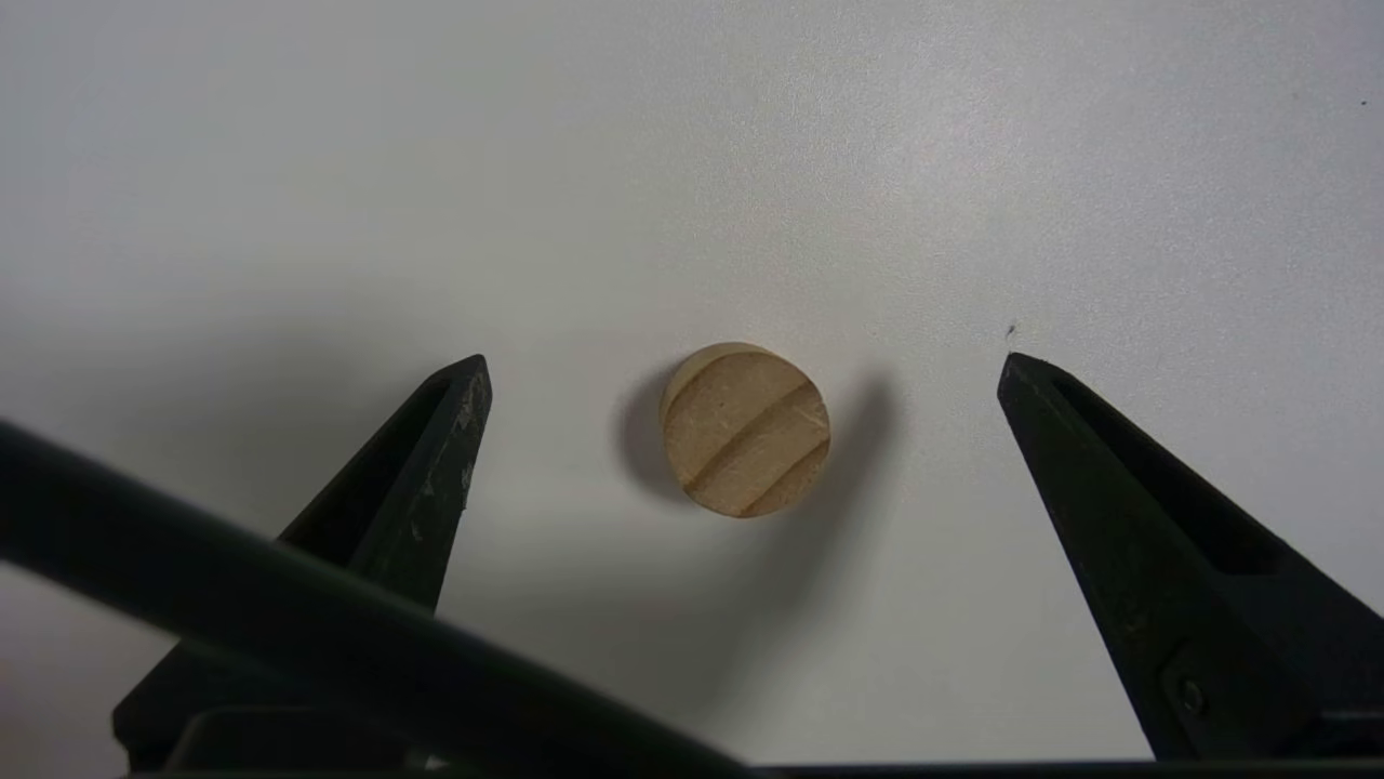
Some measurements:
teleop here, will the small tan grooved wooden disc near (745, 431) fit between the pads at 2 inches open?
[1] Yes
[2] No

[1] Yes

